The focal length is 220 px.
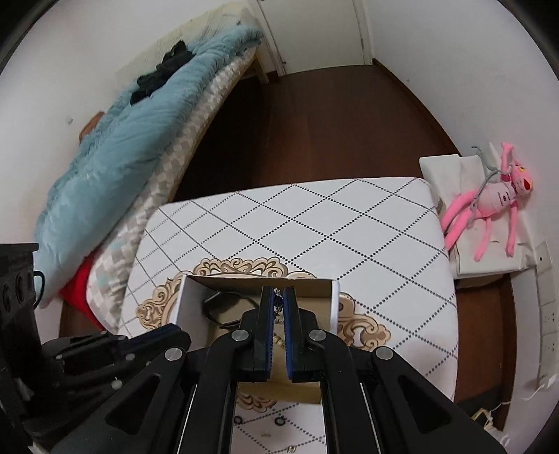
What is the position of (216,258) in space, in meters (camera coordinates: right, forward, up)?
(-0.097, 0.333, -0.034)

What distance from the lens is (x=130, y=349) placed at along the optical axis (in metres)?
0.105

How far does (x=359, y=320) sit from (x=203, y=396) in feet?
0.735

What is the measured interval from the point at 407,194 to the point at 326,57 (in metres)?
2.020

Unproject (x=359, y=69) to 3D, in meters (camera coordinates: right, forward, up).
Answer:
(0.755, 1.426, 1.545)

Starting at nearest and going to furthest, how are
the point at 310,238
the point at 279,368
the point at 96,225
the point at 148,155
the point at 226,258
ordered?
the point at 279,368 < the point at 310,238 < the point at 226,258 < the point at 96,225 < the point at 148,155

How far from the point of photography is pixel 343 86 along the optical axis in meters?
1.311

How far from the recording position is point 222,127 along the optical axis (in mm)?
1425

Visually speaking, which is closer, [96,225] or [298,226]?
[298,226]

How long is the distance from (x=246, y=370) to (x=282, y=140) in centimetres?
123.0

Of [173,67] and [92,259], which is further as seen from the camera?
[173,67]

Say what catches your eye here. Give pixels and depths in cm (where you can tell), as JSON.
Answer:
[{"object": "ornate gold-bordered mat", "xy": [363, 330], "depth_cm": 22.4}, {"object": "thin chain", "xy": [277, 306]}, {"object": "open cardboard box", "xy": [250, 284], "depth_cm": 23.8}, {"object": "pink plush toy", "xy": [496, 195]}, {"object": "desk", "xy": [349, 223], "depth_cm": 29.3}]

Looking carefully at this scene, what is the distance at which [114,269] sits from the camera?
396 millimetres

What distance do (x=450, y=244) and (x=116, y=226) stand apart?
872 mm

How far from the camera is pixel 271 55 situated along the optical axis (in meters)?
1.468

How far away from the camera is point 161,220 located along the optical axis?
0.423 metres

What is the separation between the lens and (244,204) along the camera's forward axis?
1.205ft

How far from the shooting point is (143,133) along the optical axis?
456 mm
